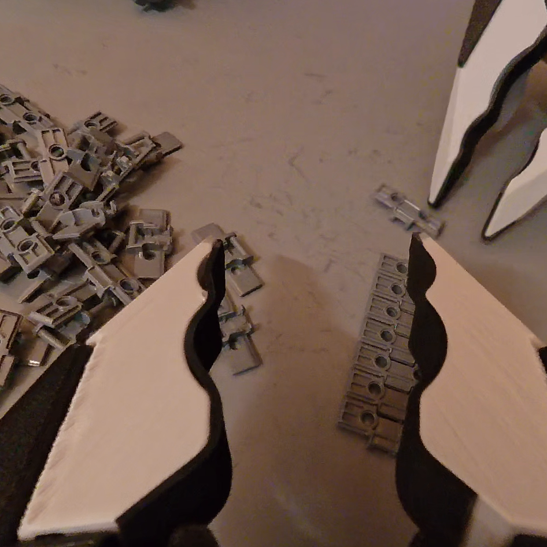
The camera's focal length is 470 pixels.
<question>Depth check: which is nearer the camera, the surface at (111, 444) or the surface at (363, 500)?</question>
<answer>The surface at (111, 444).</answer>
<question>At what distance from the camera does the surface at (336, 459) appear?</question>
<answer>0.165 metres.</answer>
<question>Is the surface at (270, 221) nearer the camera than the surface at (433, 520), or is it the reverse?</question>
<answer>The surface at (433, 520).</answer>
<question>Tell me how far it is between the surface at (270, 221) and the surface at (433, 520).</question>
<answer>0.167 metres.</answer>
